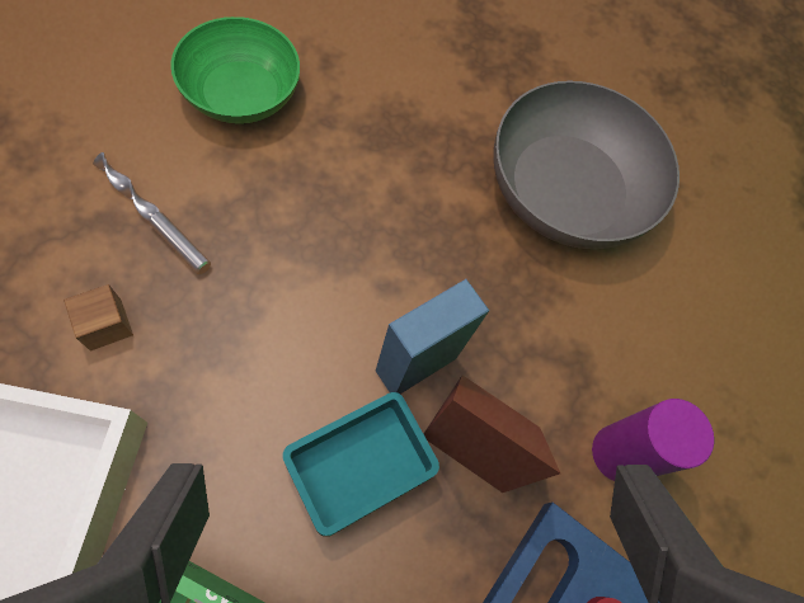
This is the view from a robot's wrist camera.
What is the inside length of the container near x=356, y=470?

2.6 inches.

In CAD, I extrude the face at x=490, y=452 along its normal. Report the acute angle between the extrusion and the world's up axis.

90 deg.

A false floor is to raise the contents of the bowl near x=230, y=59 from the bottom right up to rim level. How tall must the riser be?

1.0 inches.

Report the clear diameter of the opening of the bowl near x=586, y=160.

4.9 inches.

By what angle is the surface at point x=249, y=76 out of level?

0 deg.

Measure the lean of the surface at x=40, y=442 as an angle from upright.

90 deg.

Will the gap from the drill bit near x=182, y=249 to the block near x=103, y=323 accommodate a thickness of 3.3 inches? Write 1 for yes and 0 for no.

0

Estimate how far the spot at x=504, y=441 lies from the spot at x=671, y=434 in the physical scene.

3.8 inches.

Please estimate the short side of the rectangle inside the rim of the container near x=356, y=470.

1.7 inches.

